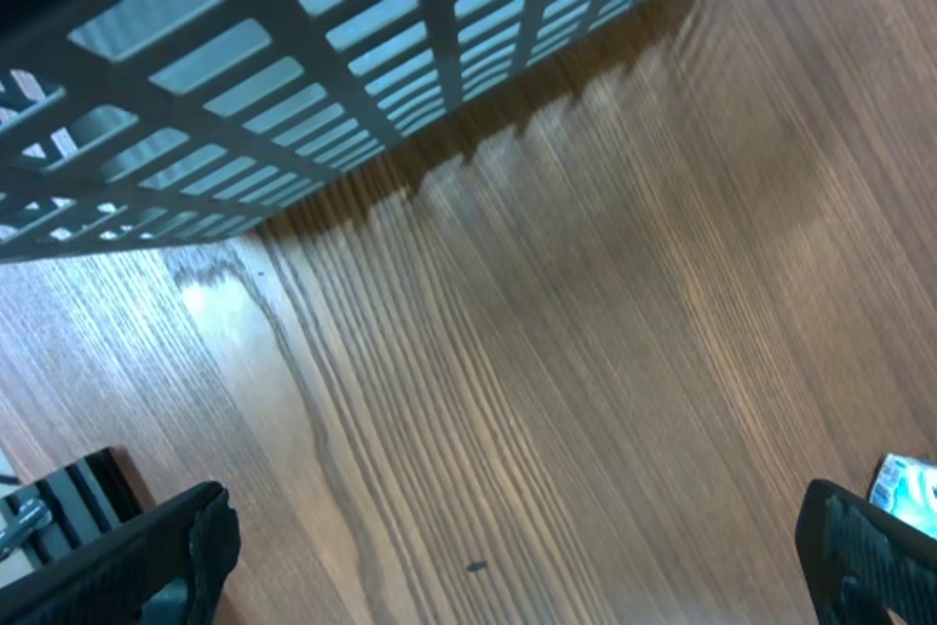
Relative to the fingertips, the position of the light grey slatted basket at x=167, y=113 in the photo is higher.
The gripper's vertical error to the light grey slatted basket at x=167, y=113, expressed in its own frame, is 0.06 m up.
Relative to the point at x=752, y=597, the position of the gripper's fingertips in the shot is higher.
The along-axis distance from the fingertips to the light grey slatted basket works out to 0.07 m.
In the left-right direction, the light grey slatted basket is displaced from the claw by 0.09 m to the left.
